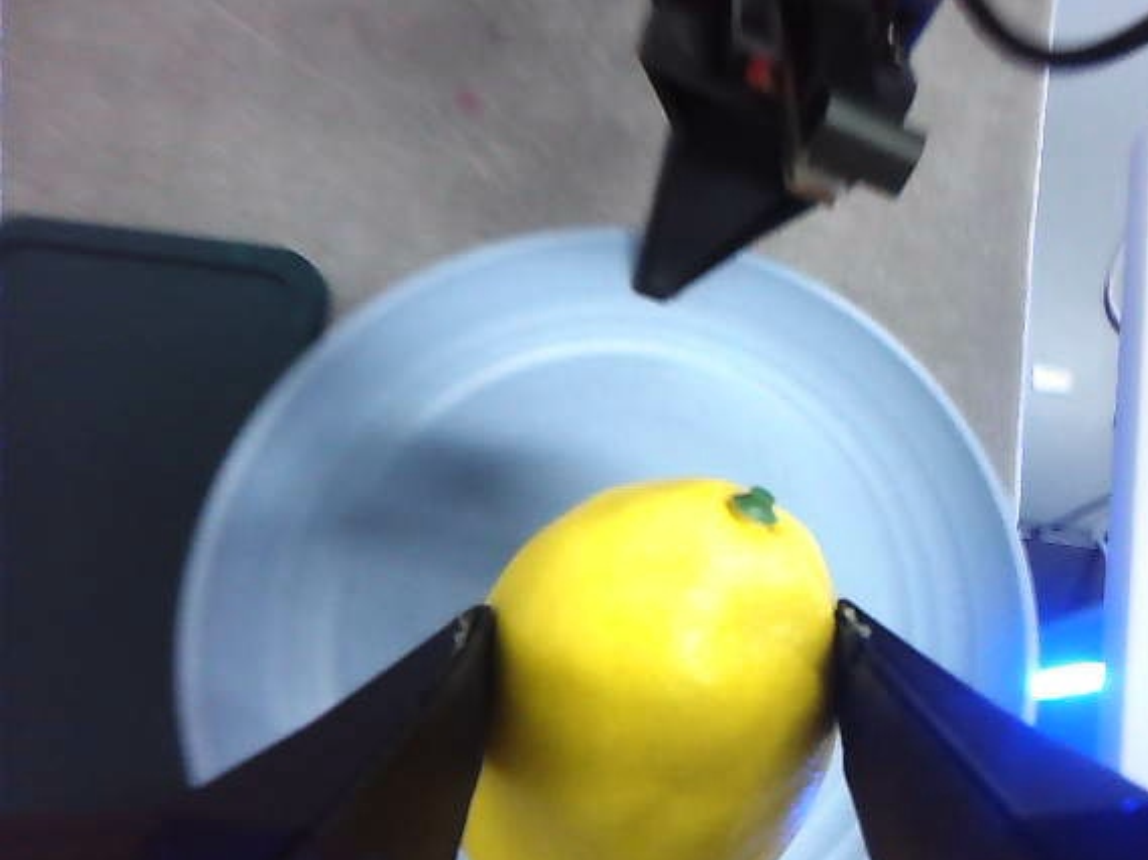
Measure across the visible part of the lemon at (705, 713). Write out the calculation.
Physical size ~ 4.3 cm
Endpoints: (499, 692), (828, 726)
Apparent size = sqrt((828 - 499)**2 + (726 - 692)**2) = 331 px
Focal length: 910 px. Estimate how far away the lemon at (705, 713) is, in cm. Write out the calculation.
Depth = focal length * physical size / apparent size = 910 * 4.3 / 331 = 11.8 cm
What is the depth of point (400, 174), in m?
0.410
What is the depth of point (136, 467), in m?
0.376
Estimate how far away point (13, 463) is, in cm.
37.9
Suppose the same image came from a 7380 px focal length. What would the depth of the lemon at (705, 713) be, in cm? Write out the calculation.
Depth = focal length * physical size / apparent size = 7380 * 4.3 / 331 = 95.9 cm
